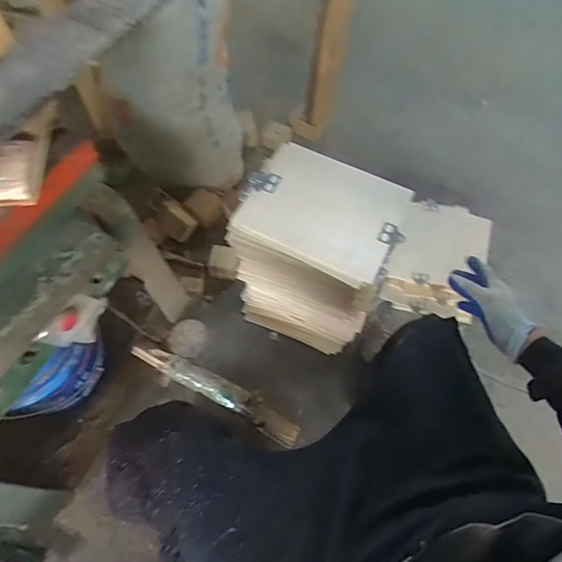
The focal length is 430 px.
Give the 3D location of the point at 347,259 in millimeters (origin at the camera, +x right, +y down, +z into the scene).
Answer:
(135, -43, 869)

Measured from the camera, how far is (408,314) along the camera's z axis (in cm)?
139.6

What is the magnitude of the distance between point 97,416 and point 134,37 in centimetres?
102.8

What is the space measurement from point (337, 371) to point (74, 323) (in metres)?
0.847

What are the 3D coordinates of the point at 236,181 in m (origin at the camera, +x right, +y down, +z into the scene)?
(-0.159, -0.359, 1.544)

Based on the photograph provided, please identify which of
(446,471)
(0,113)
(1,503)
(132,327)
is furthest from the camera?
(132,327)

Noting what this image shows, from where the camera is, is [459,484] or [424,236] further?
[424,236]

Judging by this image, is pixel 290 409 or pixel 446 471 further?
pixel 290 409

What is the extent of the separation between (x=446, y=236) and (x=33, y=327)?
1.278 meters

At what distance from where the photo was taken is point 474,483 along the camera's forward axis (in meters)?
0.558

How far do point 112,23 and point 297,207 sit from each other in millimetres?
477

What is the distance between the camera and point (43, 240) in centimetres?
56.9

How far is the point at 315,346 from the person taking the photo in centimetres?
132.3

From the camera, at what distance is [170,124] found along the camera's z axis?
132.3cm

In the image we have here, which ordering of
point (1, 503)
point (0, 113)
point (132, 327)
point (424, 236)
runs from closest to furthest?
1. point (0, 113)
2. point (1, 503)
3. point (132, 327)
4. point (424, 236)

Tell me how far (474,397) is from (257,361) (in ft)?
2.420

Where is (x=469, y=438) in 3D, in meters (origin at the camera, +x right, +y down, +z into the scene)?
(0.268, 0.224, 0.609)

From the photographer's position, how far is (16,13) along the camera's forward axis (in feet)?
5.153

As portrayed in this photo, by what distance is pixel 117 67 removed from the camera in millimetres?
1168

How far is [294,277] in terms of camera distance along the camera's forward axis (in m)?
1.024

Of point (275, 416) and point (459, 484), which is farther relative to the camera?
point (275, 416)

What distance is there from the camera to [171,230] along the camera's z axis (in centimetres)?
140.7

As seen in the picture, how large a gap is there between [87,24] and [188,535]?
66.7 centimetres
